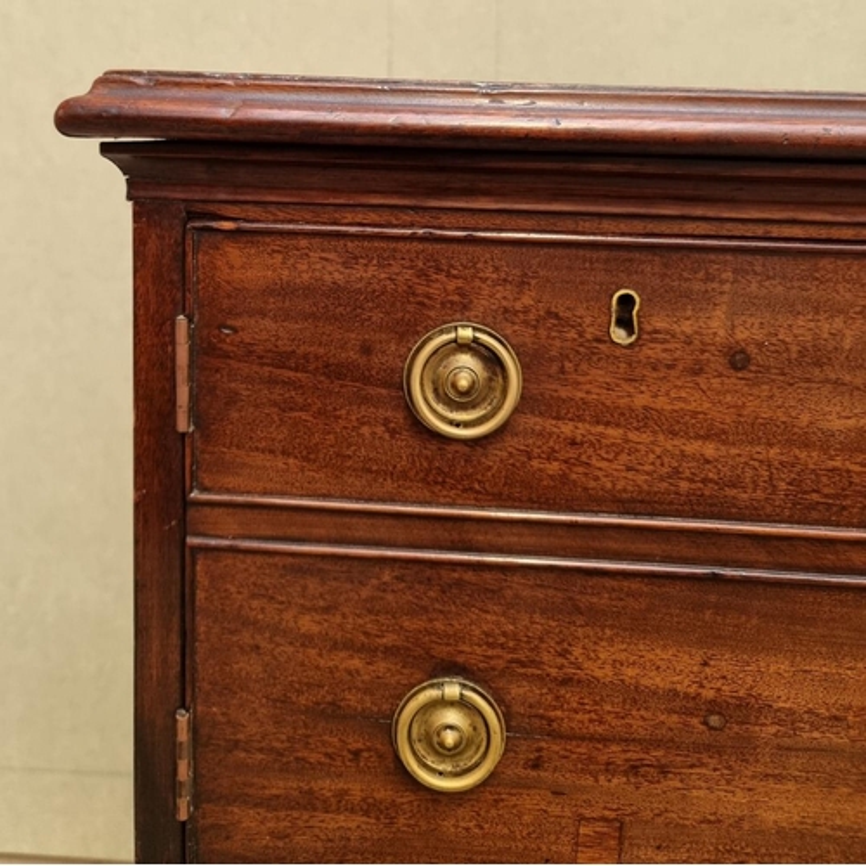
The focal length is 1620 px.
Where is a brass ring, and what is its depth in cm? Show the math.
Location: (461, 414)
Endpoints: (420, 342), (501, 425)
Size in the image = sqrt((501 - 420)**2 + (425 - 342)**2) = 116 px
Real size ~ 5.0 cm
Distance = focal length * real size / size in the image = 1620 * 5.0 / 116 = 69.8 cm
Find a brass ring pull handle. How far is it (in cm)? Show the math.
Location: (449, 735)
Endpoints: (413, 690), (485, 778)
Size in the image = sqrt((485 - 413)**2 + (778 - 690)**2) = 114 px
Real size ~ 5.0 cm
Distance = focal length * real size / size in the image = 1620 * 5.0 / 114 = 71.1 cm
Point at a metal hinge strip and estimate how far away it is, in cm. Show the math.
Location: (182, 374)
Endpoints: (180, 316), (182, 432)
Size in the image = sqrt((182 - 180)**2 + (432 - 316)**2) = 116 px
Real size ~ 5.0 cm
Distance = focal length * real size / size in the image = 1620 * 5.0 / 116 = 69.8 cm
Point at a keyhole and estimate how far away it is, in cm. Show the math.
Location: (624, 317)
Endpoints: (622, 345), (626, 290)
Size in the image = sqrt((626 - 622)**2 + (345 - 290)**2) = 55 px
Real size ~ 2.4 cm
Distance = focal length * real size / size in the image = 1620 * 2.4 / 55 = 70.7 cm
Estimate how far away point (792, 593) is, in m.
0.700
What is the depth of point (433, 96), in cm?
67.2
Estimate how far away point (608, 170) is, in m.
0.674
